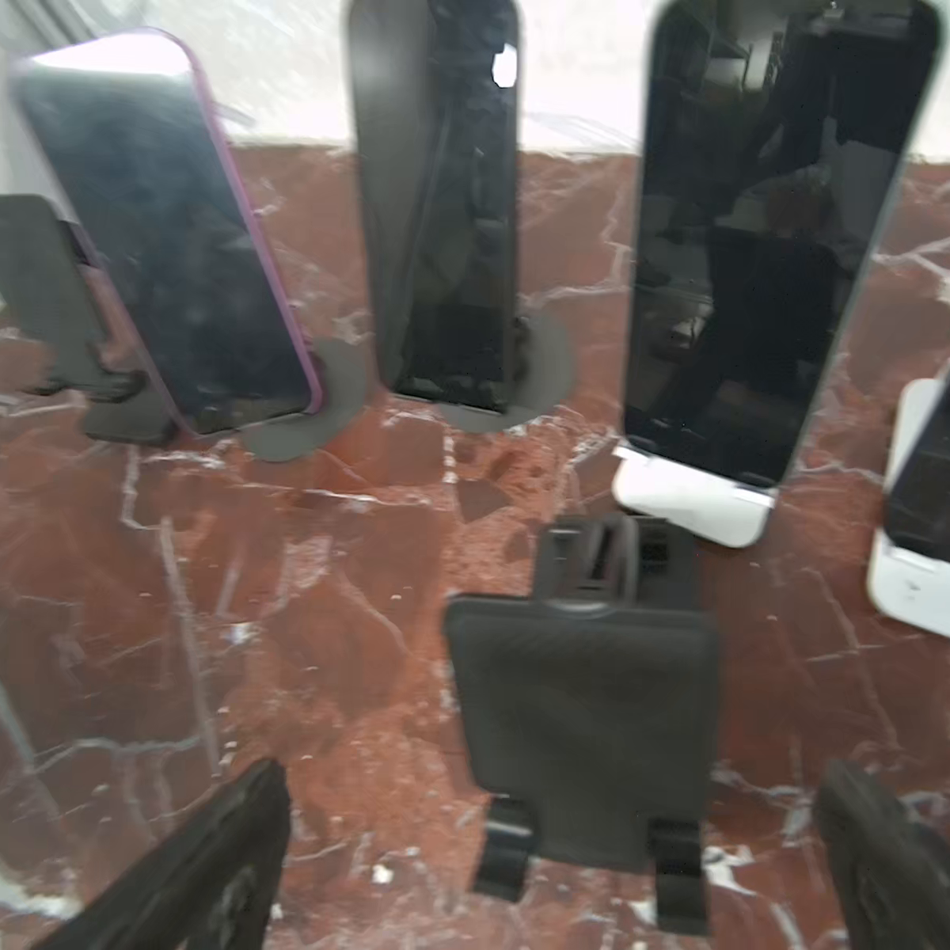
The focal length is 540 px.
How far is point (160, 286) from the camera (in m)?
0.237
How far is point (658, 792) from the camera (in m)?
0.147
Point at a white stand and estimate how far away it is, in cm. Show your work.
Pixel: (721, 509)
Opposite edges: (615, 476), (766, 523)
Apparent span = √((766 - 615)² + (523 - 476)²) = 158 px
Physical span ≈ 6.8 cm
Depth = focal length × physical span / apparent span = 540 × 6.8 / 158 = 23.2 cm
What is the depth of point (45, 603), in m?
0.286
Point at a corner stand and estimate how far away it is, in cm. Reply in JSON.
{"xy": [547, 378], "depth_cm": 29.7}
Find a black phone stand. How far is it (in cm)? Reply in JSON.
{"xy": [590, 661], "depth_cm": 13.0}
